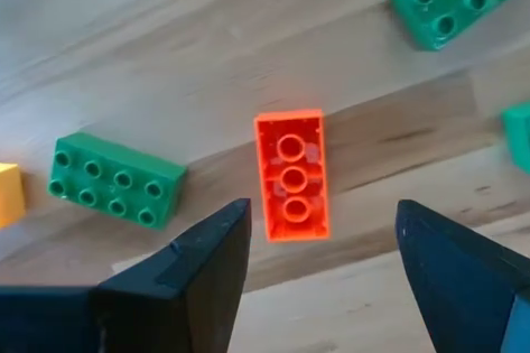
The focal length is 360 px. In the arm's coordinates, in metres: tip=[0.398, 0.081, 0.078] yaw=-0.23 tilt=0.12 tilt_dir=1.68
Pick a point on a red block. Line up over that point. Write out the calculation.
Red block: pixel (291, 177)
Going straight down, the gripper lands at: (323, 152)
Gap right in the image: about -0.015 m
Gap up in the image: about -0.007 m
Image right, in the arm's axes = (cos(yaw), sin(yaw)) = (cos(-0.23), sin(-0.23)) = (0.974, -0.228)
Image up, in the arm's axes = (-sin(yaw), cos(yaw)) = (0.228, 0.974)
Move = gap right * image right + gap up * image up = -0.015 * (0.974, -0.228) + (-0.007) * (0.228, 0.974) = (-0.016, -0.003) m
Target = tip + move = (0.398, 0.081) + (-0.016, -0.003) = (0.382, 0.078) m
Length of the move = sqrt((-0.016)^2 + (-0.003)^2) = 0.016 m
Already lined up (within 0.02 m)? 0.016 < 0.02, so yes
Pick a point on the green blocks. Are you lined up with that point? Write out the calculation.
Green blocks: pixel (117, 178)
Going straight down, the gripper lands at: (323, 152)
Gap right in the image: about -0.104 m
Gap up in the image: about -0.009 m
Image right, in the arm's axes = (cos(yaw), sin(yaw)) = (cos(-0.23), sin(-0.23)) = (0.974, -0.228)
Image up, in the arm's axes = (-sin(yaw), cos(yaw)) = (0.228, 0.974)
Move = gap right * image right + gap up * image up = -0.104 * (0.974, -0.228) + (-0.009) * (0.228, 0.974) = (-0.103, 0.015) m
Target = tip + move = (0.398, 0.081) + (-0.103, 0.015) = (0.295, 0.096) m
Length of the move = sqrt((-0.103)^2 + 0.015^2) = 0.104 m
Lined up (within 0.02 m)? 0.104 >= 0.02, so no
